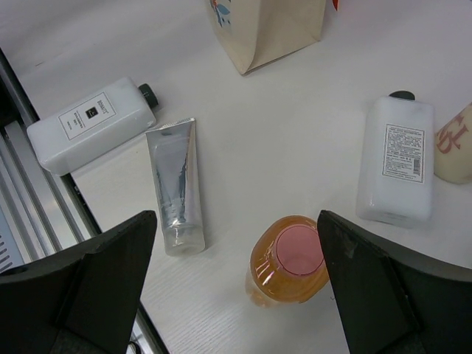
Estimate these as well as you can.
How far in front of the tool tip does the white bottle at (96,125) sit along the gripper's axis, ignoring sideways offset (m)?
0.230 m
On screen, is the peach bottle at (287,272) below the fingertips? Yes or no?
yes
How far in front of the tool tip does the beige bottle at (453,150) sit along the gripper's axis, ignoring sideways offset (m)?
0.161 m
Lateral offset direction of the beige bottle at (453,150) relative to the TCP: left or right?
right
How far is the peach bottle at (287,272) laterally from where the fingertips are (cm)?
2.9 cm to the right
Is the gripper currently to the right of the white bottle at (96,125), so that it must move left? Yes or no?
yes
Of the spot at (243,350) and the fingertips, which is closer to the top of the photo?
the fingertips
